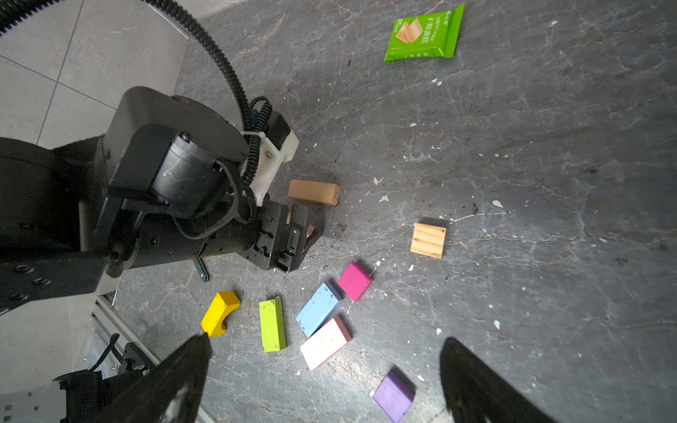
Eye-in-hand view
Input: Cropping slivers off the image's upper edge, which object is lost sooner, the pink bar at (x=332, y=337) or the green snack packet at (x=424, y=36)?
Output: the green snack packet
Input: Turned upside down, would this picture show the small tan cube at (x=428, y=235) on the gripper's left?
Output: yes
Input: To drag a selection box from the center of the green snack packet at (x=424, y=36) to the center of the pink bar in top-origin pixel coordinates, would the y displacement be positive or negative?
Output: positive
